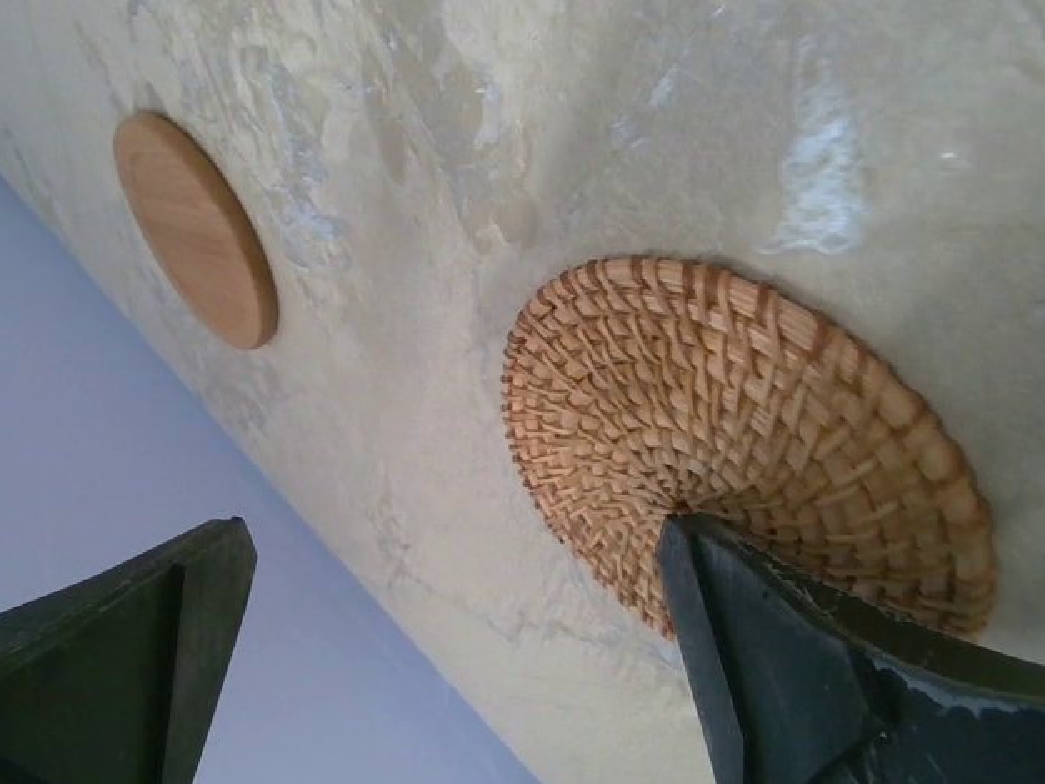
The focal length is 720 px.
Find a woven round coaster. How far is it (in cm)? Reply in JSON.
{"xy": [730, 416], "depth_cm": 12.7}
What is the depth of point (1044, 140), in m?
0.08
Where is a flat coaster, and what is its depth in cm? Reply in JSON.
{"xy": [194, 226], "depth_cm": 24.9}
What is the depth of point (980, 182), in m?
0.09
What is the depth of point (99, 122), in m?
0.28
